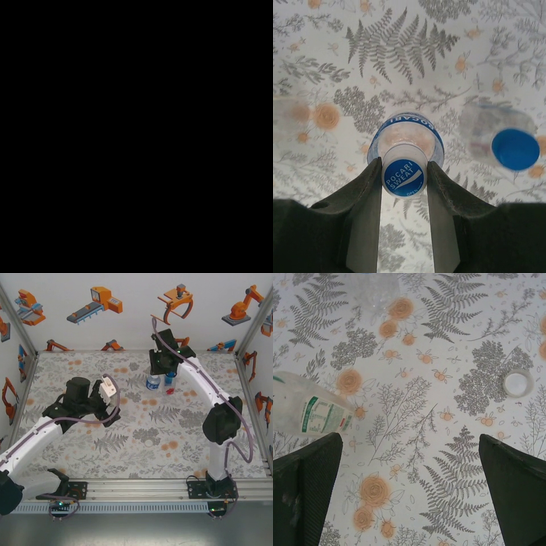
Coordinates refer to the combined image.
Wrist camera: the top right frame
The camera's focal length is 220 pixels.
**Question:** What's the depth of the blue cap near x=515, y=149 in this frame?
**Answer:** The distance between the camera and the blue cap near x=515, y=149 comes out to 16.1 centimeters.

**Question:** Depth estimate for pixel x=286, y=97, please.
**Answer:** From the lens, pixel x=286, y=97 is about 34.4 centimeters away.

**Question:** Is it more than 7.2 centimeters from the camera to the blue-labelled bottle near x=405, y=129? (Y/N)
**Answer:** Y

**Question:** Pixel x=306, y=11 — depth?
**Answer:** The distance between the camera and pixel x=306, y=11 comes out to 31.6 centimeters.

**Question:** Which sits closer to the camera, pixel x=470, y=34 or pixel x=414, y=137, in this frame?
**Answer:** Pixel x=470, y=34 and pixel x=414, y=137 differ in depth, and the closer of them is pixel x=414, y=137.

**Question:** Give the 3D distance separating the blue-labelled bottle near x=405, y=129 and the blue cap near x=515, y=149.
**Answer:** The blue cap near x=515, y=149 lies at a distance from the blue-labelled bottle near x=405, y=129 of about 8.0 centimeters.

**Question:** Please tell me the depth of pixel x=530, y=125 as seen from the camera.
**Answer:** From the look of it, pixel x=530, y=125 is 31.2 centimeters from the camera.

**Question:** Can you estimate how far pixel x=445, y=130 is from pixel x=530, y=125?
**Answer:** The Euclidean distance from pixel x=530, y=125 to pixel x=445, y=130 measures 11.8 centimeters.

